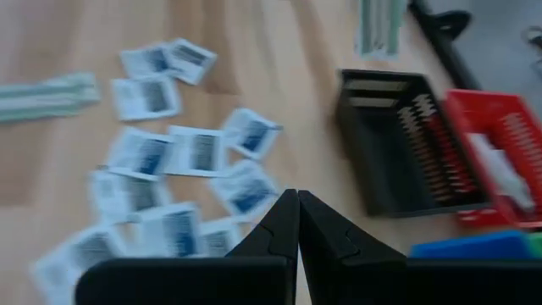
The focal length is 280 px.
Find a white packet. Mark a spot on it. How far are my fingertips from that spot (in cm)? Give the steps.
Where the fingertips would meet: pixel (297, 199), depth ≈ 10.9 cm
White packet: pixel (198, 159), depth ≈ 25.5 cm
Ahead = object depth − fingertip depth = 25.5 − 10.9 = 14.6 cm
Right of the fingertips ≈ -7.8 cm
Down from the fingertips ≈ -1.2 cm
Straight-line distance = √(ahead² + right² + down²) = √(14.6² + (-7.8)² + (-1.2)²) = 16.6 cm
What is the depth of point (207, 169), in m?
0.25
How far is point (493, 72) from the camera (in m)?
1.98
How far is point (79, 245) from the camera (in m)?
0.20
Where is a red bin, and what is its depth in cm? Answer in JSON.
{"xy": [494, 114], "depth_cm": 33.4}
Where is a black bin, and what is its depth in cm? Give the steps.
Pixel: (417, 178)
Edge pixels: (350, 160), (450, 125)
Apparent span = √((450 − 350)² + (160 − 125)²) = 106 px
True span ≈ 11.1 cm
Distance from the camera = focal length × true span ÷ apparent span = 280 × 11.1 ÷ 106 = 29.3 cm
